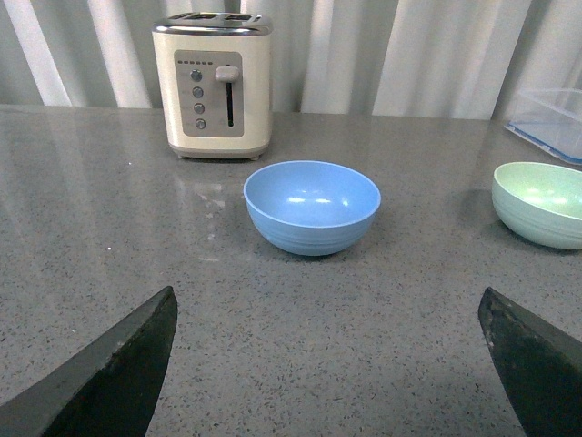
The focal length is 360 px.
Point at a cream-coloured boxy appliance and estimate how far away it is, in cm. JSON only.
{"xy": [213, 56], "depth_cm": 45.1}
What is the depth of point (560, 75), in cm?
72.3
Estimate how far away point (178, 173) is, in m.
0.51
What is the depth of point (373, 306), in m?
0.30
